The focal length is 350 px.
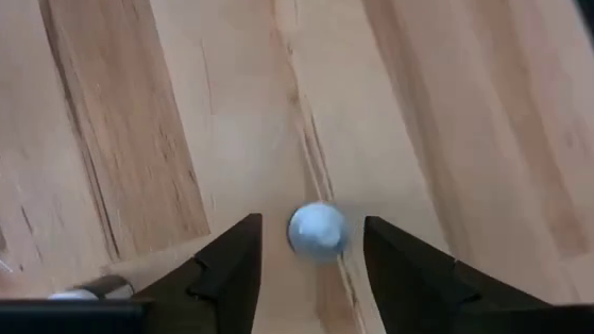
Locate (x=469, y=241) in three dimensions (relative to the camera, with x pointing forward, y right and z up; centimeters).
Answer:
(13.7, 6.8, -3.0)

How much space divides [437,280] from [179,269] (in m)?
0.051

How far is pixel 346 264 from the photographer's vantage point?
13.3 centimetres

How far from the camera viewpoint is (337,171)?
13.8 cm

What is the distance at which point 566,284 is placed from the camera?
137 millimetres

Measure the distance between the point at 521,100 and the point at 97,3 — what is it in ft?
0.604

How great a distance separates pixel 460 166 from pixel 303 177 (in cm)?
6.5

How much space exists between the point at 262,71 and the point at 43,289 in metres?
0.119

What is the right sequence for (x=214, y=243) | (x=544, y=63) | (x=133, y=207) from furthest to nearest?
(x=544, y=63), (x=133, y=207), (x=214, y=243)

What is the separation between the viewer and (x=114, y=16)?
5.58 inches

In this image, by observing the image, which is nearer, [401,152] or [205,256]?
[205,256]

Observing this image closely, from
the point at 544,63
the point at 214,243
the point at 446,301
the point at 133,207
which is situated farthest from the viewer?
the point at 544,63

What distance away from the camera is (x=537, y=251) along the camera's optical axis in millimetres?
139

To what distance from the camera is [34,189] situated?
0.129 meters

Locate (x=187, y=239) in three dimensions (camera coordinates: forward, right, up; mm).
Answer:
(130, -42, -28)

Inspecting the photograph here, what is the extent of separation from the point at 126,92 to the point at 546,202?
0.581 feet

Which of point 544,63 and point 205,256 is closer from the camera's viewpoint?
point 205,256

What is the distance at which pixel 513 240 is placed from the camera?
13.9 cm

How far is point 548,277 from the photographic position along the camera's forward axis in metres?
0.137

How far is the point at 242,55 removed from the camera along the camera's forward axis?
14.3 cm

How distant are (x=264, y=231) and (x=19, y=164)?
0.099m

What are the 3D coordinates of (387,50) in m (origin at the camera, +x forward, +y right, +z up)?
(0.148, 0.038, 0.049)
